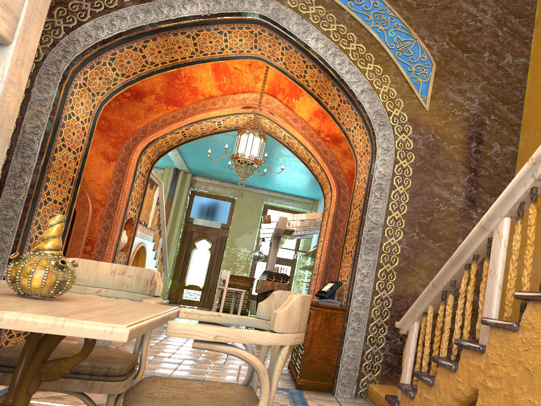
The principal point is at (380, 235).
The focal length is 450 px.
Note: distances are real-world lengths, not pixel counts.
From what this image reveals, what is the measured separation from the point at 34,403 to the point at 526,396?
369 centimetres

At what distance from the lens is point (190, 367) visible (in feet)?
18.8

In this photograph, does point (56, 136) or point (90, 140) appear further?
point (90, 140)

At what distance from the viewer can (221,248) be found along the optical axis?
51.7ft

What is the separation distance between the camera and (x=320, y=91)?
21.1 ft

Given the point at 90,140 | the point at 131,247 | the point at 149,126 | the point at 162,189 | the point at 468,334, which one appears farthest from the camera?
the point at 162,189

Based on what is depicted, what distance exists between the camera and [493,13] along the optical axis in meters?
6.50

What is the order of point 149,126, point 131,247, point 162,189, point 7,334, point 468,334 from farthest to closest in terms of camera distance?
point 162,189 → point 131,247 → point 149,126 → point 7,334 → point 468,334

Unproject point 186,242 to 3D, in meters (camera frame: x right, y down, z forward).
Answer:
(-6.60, 0.24, 15.46)

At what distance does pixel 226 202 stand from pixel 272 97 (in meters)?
8.28

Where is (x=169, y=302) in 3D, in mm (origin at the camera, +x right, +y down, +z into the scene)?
(-7031, 2270, 15172)

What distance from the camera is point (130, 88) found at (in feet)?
26.5

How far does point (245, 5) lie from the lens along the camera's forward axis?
545 cm

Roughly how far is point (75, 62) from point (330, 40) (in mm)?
2877

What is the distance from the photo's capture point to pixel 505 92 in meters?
6.43

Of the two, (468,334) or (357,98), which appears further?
(357,98)

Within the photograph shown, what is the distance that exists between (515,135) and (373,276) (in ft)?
9.47

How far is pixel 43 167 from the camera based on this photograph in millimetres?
4872

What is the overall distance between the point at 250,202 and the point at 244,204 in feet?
0.67

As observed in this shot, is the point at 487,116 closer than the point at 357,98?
No

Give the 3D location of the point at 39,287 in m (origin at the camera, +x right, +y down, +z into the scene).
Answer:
(-1.27, 0.20, 1.69)

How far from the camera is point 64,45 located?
4897mm

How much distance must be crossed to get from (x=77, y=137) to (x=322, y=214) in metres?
5.18
